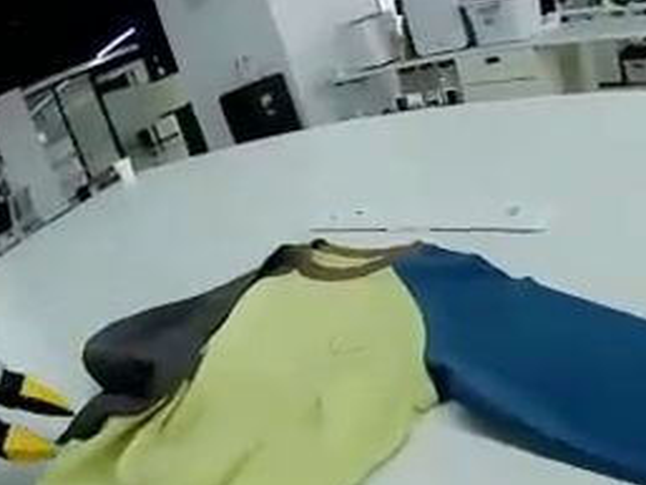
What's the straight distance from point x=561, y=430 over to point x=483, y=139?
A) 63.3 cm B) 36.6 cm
A)
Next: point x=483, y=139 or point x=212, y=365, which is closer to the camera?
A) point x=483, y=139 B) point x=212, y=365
B)
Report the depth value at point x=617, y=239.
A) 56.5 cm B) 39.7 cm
B)
